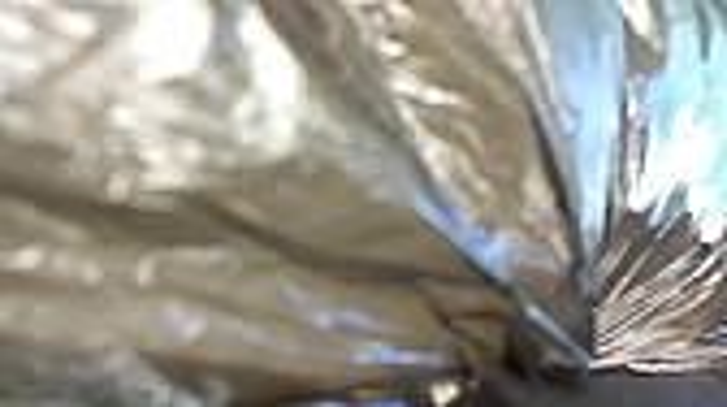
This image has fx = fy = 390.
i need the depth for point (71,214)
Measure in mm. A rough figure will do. 80
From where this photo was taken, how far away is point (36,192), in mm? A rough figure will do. 77
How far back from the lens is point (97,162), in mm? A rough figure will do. 81
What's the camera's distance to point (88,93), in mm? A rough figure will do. 79
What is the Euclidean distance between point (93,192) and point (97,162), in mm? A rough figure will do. 6
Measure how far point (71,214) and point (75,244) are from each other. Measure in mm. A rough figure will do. 6
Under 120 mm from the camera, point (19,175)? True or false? true
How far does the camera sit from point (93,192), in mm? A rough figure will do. 81
